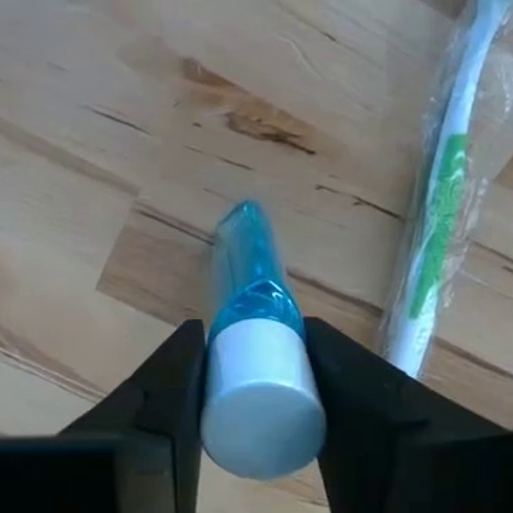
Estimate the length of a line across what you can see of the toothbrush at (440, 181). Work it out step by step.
Physical size ≈ 1.2 cm
Edge pixels: (425, 178), (464, 188)
Apparent size = √((464 − 425)² + (188 − 178)²) = 40 px
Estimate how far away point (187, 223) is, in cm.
16.1
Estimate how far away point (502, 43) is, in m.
0.130
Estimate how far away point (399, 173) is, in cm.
14.9
